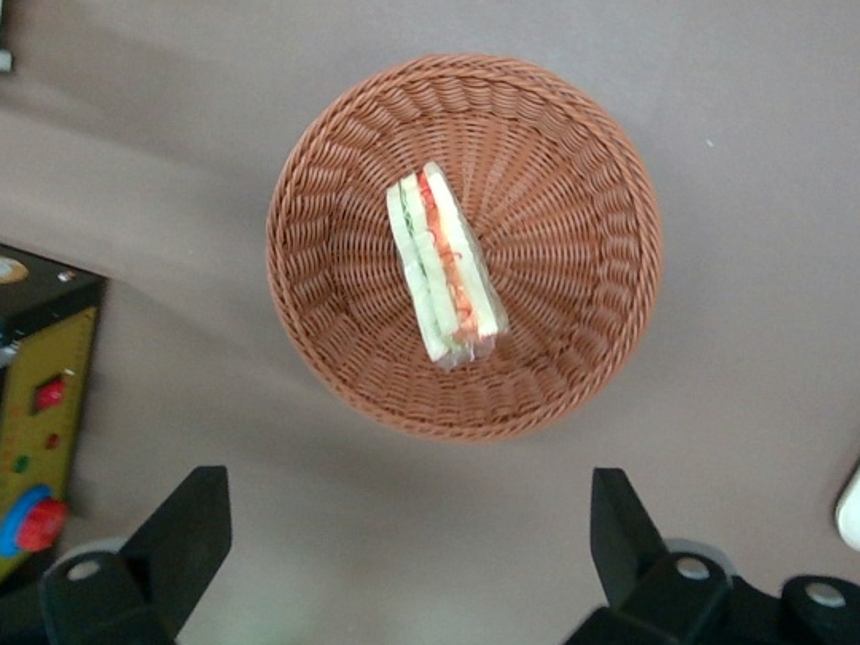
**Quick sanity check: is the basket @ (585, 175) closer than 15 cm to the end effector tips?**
No

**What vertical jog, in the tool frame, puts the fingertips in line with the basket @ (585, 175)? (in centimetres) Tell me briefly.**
Shift 8 cm up.

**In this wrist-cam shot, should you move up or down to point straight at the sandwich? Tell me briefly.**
The gripper should go up.

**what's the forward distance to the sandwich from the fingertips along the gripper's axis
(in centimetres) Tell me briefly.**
Estimated 26 cm.

